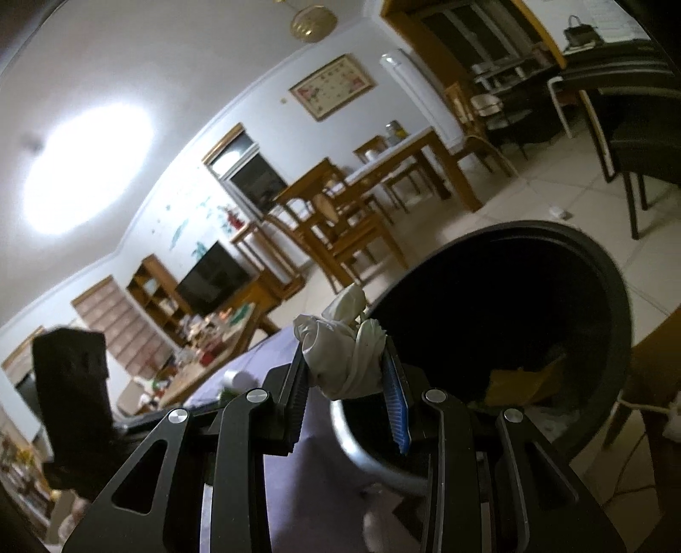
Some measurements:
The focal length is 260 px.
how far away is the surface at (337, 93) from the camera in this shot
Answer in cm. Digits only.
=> 300
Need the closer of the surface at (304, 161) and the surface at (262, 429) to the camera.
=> surface at (262, 429)
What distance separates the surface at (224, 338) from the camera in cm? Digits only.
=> 201
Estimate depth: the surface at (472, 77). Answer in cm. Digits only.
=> 265
